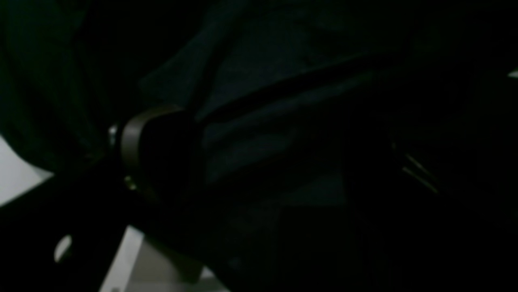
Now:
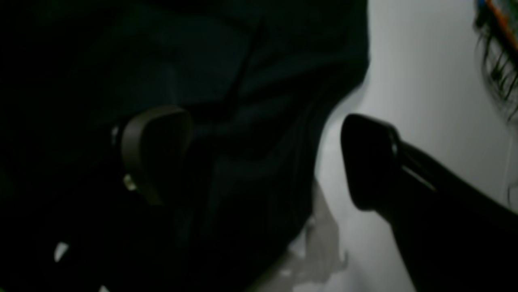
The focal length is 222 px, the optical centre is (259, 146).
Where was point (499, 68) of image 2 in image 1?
out of view
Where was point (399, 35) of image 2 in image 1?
out of view
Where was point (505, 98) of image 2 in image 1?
out of view
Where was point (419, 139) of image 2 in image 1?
out of view
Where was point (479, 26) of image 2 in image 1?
out of view
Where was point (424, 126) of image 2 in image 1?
out of view
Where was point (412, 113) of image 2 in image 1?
out of view
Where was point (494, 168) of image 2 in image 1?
out of view
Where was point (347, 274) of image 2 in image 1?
out of view
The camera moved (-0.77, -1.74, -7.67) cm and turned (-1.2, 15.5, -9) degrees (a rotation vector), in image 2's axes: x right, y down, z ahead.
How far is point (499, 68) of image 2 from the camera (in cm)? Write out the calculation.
Same point in image 1: out of view, so can't triangulate
Depth by eye ≈ 30.7 cm
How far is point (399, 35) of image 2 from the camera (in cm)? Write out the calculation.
Same point in image 1: out of view, so can't triangulate
Depth by eye ≈ 25.2 cm
